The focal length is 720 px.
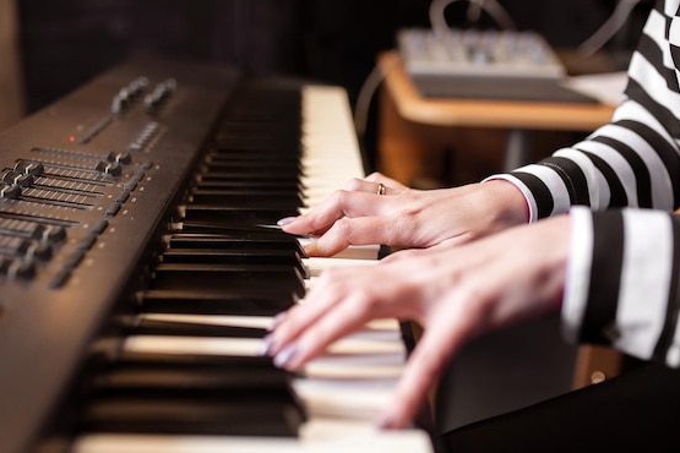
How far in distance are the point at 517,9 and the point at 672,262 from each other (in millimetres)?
1692

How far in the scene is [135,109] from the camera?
0.96 m

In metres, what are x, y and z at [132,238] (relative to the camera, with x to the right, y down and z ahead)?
(-0.16, 0.01, 0.55)

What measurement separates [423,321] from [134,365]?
0.19 meters

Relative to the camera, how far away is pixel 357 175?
87 centimetres

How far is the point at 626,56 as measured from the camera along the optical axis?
5.73 ft

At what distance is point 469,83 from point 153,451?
3.86ft

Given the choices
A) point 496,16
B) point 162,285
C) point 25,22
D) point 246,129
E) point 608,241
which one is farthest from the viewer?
point 496,16

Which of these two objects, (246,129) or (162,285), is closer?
(162,285)

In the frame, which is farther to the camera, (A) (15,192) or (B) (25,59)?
(B) (25,59)

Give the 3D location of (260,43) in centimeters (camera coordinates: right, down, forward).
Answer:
(-19, -44, 171)

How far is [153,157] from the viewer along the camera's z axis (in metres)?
0.76

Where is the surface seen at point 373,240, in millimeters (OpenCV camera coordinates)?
(30, 13, 649)

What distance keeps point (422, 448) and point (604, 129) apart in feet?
1.88

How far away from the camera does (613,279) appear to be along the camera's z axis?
1.50ft

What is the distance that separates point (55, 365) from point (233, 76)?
0.92 meters

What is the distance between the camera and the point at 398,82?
147 cm

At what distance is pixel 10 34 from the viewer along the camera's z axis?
1.30 metres

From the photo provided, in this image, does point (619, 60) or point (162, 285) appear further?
point (619, 60)

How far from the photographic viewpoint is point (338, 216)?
0.68 metres

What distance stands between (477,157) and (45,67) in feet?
3.65

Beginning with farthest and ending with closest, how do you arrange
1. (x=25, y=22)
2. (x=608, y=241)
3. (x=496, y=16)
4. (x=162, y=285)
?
(x=496, y=16) → (x=25, y=22) → (x=162, y=285) → (x=608, y=241)

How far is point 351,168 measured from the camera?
35.5 inches
